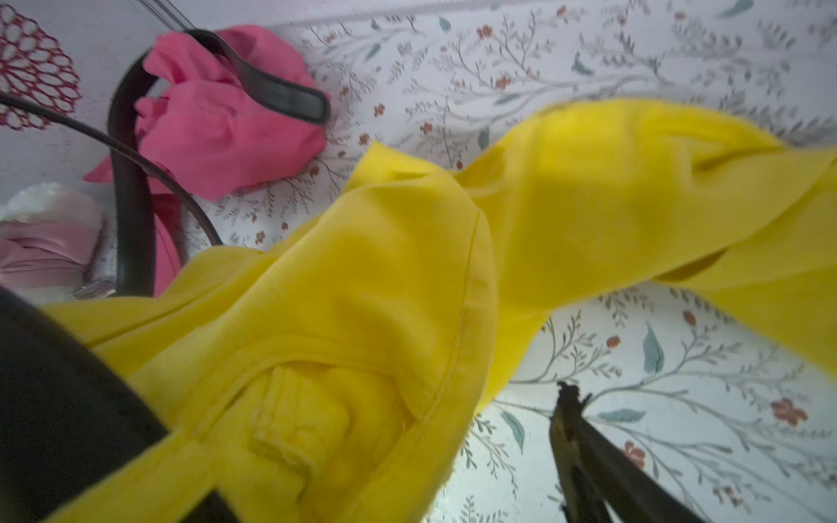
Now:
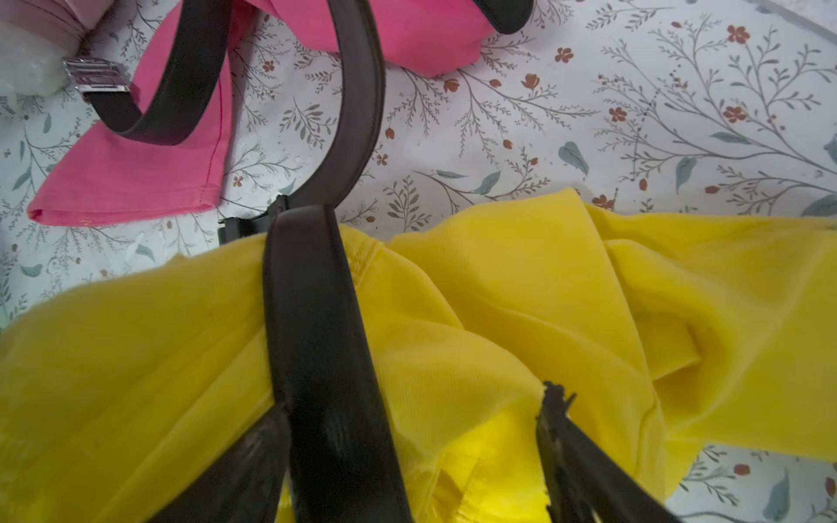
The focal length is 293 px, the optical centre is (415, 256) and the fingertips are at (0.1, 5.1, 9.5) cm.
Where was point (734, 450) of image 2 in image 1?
[601, 330]
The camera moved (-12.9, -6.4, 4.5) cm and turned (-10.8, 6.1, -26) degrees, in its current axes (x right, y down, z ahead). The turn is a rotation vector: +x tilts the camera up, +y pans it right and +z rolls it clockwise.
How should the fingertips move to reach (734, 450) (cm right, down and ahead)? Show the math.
In image 1: (601, 330)
Lens distortion: small
Without the rotation = (601, 330) rotated by (10.8, -6.1, 26) degrees = (519, 332)
Shift in x = 519 − 734 = -215 px
Pixels from centre = 519 − 415 = 104 px
Depth = (focal length × move right − pixels from centre × move ahead) ÷ shift = (293 × (-12.9) − 104 × 4.5) ÷ (-215) = (-3779.7 − 468) ÷ (-215) = -4247.7 ÷ (-215) = 19.8 cm
Right of the camera ≈ 21.6 cm
Down from the camera ≈ 12.3 cm
Offset = (right, down, depth) − fingertips = (21.6, 12.3, 19.8) − (0.1, 5.1, 9.5) = (21.5, 7.2, 10.3) cm
Between the fingers? no
